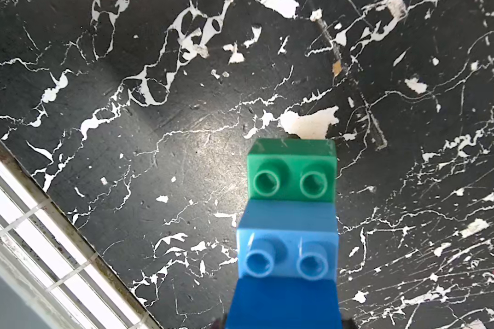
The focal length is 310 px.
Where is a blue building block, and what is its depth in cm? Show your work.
Location: (287, 231)
Endpoints: (237, 240), (338, 244)
Apparent size = √((338 − 237)² + (244 − 240)²) = 101 px
Real size ≈ 3.2 cm
Depth = focal length × real size ÷ apparent size = 310 × 3.2 ÷ 101 = 9.8 cm
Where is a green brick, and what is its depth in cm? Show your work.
Location: (290, 166)
Endpoints: (247, 169), (335, 171)
Apparent size = √((335 − 247)² + (171 − 169)²) = 88 px
Real size ≈ 3.2 cm
Depth = focal length × real size ÷ apparent size = 310 × 3.2 ÷ 88 = 11.3 cm
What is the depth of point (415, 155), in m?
0.216
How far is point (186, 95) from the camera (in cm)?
21.7
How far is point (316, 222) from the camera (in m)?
0.101
